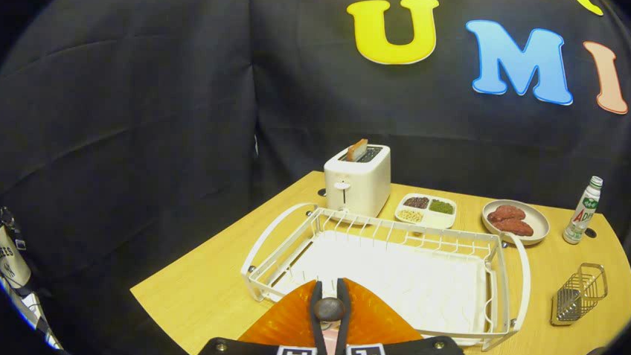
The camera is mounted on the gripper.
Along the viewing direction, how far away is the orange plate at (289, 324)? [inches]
About 3.4 inches.

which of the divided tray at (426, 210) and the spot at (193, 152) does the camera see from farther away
The spot at (193, 152).

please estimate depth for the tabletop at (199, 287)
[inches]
About 14.7 inches.

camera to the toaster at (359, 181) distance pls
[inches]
About 20.2 inches.

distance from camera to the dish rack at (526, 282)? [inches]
About 6.9 inches.

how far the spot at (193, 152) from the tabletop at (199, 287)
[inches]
About 23.9 inches.

